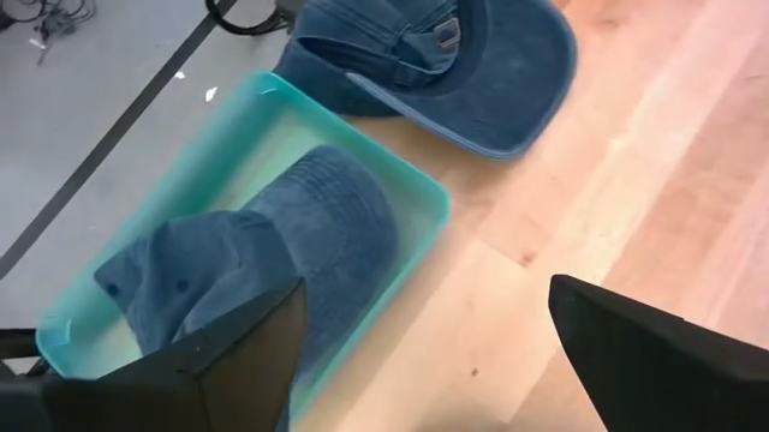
Query: For this frame, decide whether the end effector is aligned with the teal tray near (x=415, y=193) to within 1 cm. Reply YES or NO.
Result: NO
